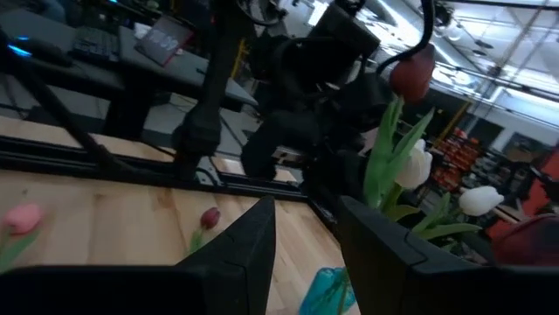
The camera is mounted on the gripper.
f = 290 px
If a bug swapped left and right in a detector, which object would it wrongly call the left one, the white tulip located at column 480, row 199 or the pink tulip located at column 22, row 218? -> the white tulip
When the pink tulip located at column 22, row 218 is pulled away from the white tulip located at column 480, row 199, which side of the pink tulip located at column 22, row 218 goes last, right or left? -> right
